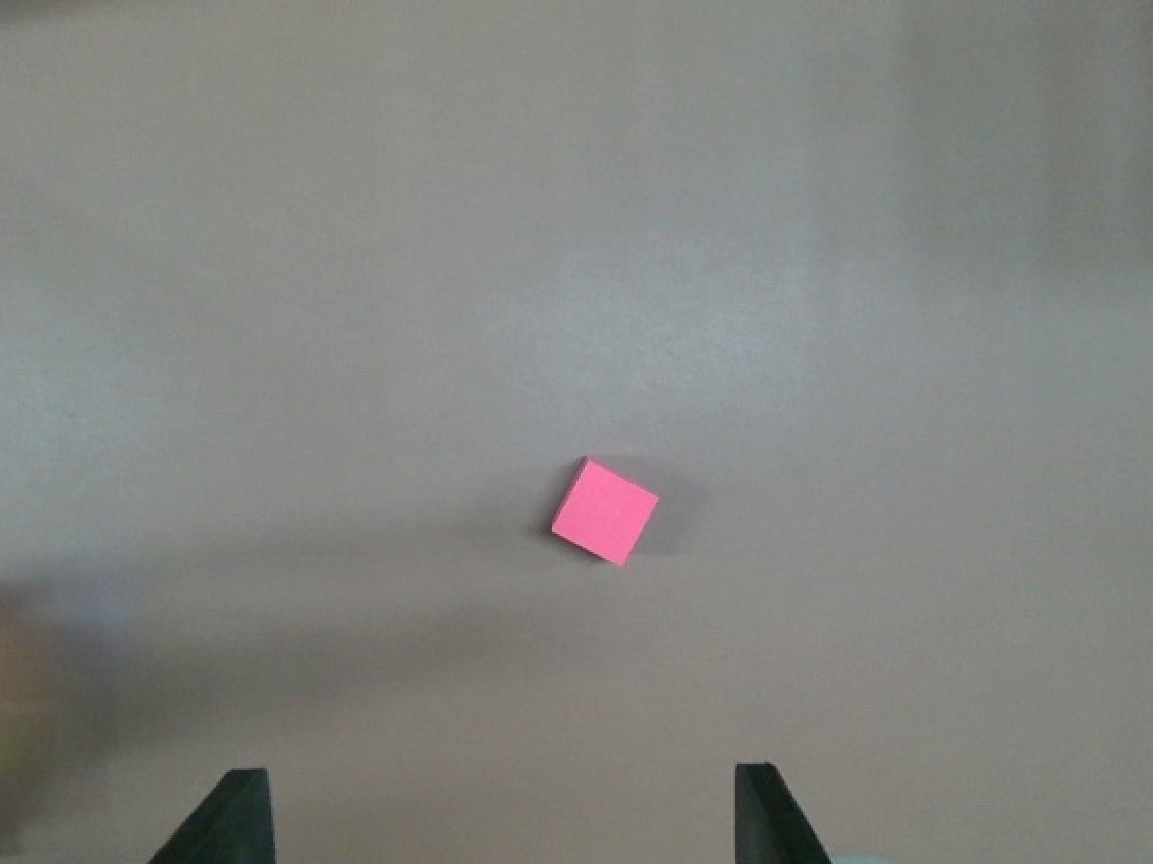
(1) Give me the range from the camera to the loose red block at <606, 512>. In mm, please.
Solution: about 584 millimetres
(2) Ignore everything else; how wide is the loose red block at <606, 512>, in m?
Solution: about 0.063 metres
